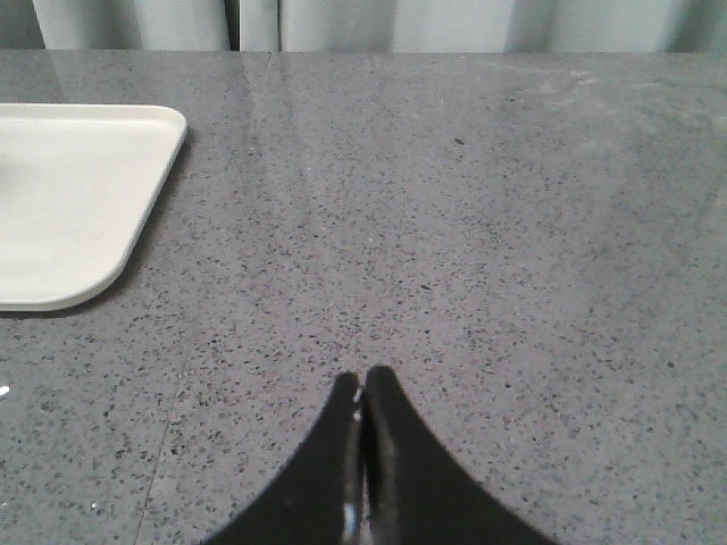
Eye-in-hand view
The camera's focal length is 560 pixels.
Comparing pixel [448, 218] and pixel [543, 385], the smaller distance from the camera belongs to pixel [543, 385].
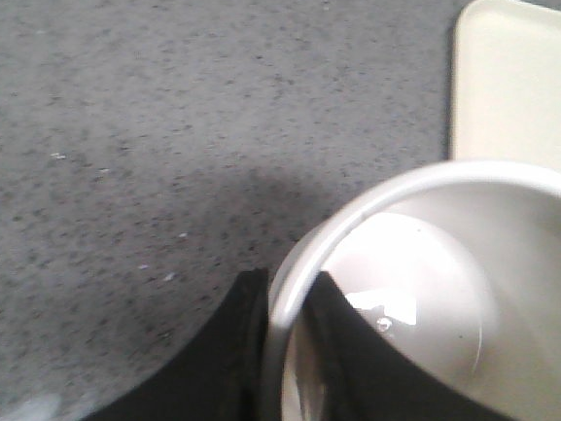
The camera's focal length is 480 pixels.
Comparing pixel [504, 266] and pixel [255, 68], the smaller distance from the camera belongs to pixel [504, 266].
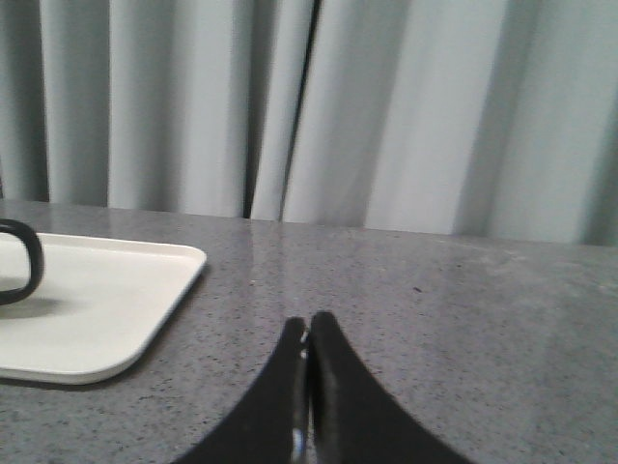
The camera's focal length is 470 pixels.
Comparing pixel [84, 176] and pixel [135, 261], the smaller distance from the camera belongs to pixel [135, 261].
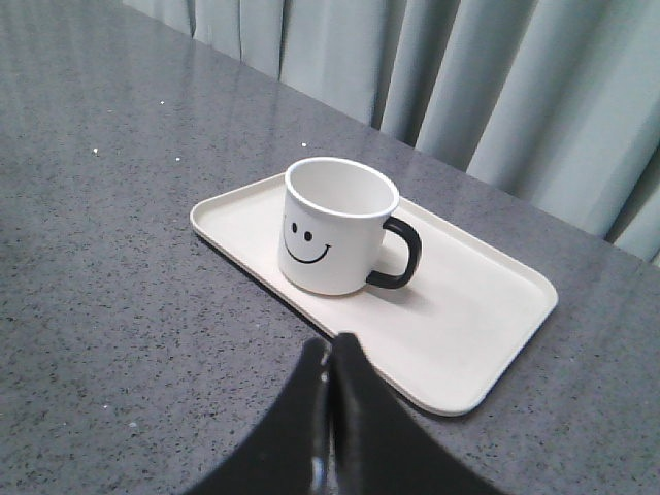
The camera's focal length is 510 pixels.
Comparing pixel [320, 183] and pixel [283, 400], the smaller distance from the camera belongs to pixel [283, 400].
